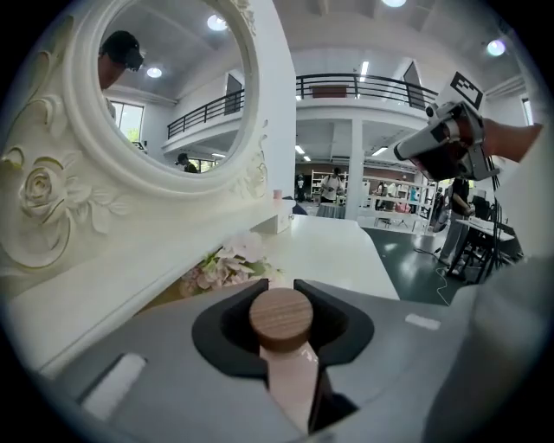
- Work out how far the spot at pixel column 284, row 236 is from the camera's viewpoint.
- 40.8 cm
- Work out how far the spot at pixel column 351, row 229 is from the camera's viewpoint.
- 50.8 cm
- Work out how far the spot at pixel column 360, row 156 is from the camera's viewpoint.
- 219.6 cm
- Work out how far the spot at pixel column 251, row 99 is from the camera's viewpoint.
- 35.7 cm
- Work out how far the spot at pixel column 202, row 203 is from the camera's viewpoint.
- 25.8 cm
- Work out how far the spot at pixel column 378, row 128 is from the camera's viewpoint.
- 221.0 cm
